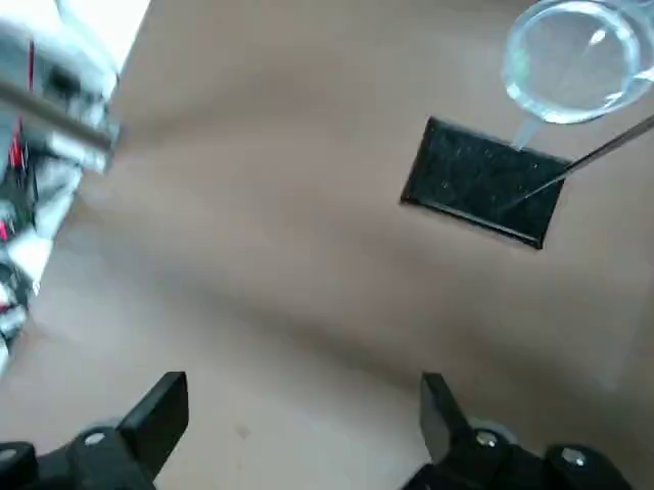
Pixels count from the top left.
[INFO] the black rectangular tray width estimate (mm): 125
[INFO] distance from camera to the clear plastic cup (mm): 268
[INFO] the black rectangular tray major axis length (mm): 203
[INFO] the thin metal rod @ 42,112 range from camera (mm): 486
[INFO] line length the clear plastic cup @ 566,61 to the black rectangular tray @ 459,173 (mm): 298
